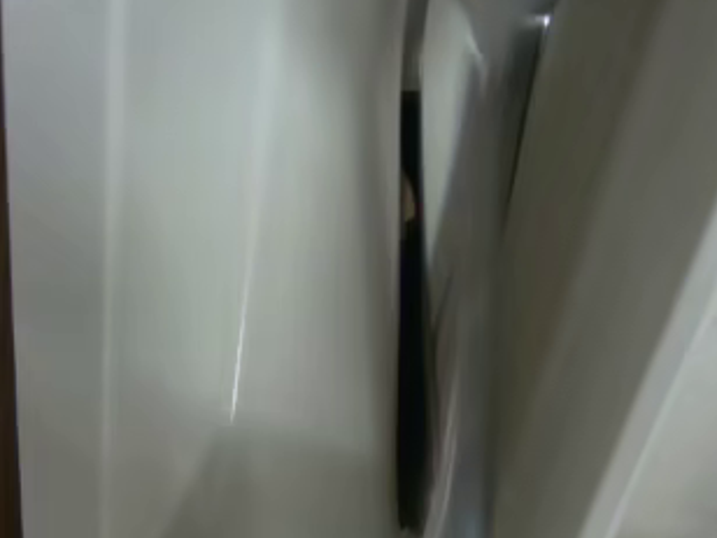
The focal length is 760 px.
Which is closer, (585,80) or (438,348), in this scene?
(585,80)

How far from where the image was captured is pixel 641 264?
0.136 metres

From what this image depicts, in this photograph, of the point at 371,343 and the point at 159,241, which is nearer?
the point at 159,241

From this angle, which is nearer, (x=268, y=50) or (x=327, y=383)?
(x=268, y=50)

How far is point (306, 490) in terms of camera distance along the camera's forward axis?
0.202 metres

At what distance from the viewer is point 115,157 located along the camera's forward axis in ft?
0.427

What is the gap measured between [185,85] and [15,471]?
155 mm

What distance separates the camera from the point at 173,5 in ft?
0.437

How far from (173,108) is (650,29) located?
9.0 cm

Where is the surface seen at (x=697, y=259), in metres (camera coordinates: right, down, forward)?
(0.052, -0.001, 0.115)

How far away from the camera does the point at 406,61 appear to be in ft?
0.513

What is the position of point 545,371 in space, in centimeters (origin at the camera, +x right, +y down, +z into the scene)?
(4.3, 2.4, 17.3)

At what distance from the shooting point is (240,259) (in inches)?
7.13

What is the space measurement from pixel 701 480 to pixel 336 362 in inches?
3.72

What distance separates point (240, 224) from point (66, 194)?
0.050 m

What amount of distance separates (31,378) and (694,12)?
5.63 inches

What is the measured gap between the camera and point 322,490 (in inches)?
7.93

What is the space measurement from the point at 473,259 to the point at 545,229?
0.017 meters

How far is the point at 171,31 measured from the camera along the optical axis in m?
0.134

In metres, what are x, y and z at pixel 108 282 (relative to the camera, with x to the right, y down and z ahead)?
(-0.046, 0.003, 0.139)

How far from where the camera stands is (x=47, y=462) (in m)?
0.159
